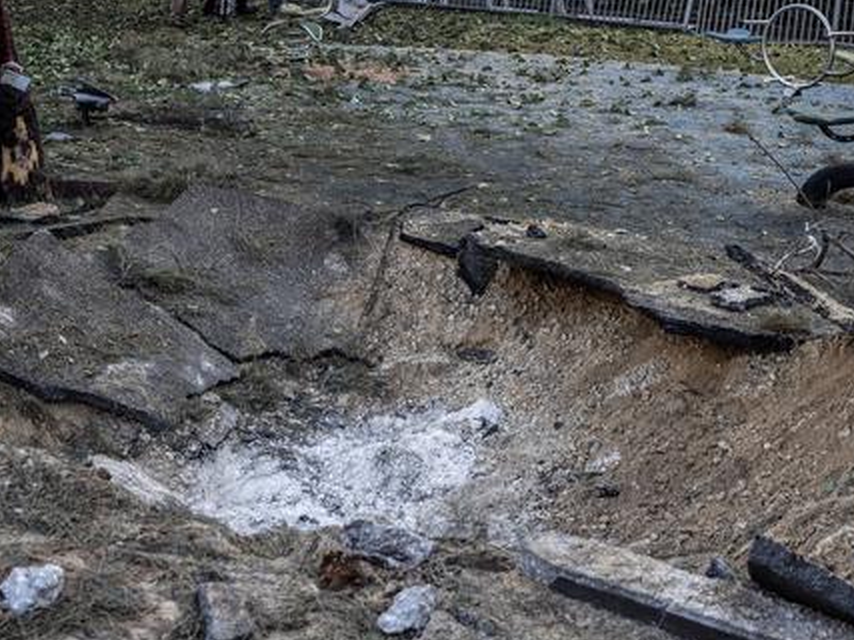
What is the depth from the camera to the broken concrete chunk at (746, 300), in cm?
635.5
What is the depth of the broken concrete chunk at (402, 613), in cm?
391.6
